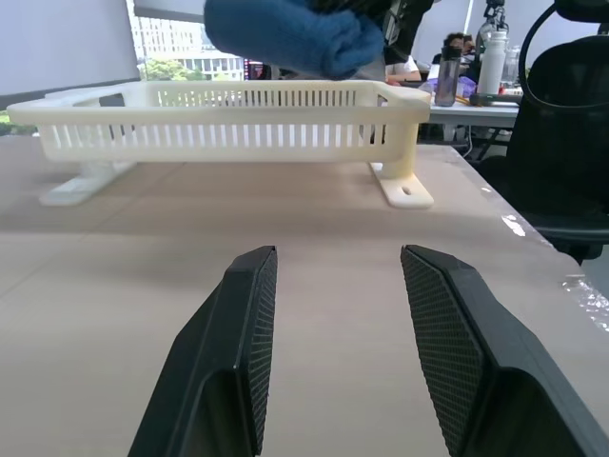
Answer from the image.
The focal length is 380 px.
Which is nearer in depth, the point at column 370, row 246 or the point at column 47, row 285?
Closer: the point at column 47, row 285
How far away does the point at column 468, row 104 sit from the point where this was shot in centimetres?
The point at column 468, row 104 sits about 115.4 centimeters away.
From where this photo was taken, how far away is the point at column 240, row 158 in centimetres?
Roughly 31.1 centimeters from the viewpoint.
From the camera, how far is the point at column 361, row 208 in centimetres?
It's about 35.0 centimeters away.
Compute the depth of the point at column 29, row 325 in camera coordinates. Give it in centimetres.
Depth: 19.9 centimeters.
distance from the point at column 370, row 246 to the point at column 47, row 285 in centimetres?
Somewhere around 22.1 centimeters.
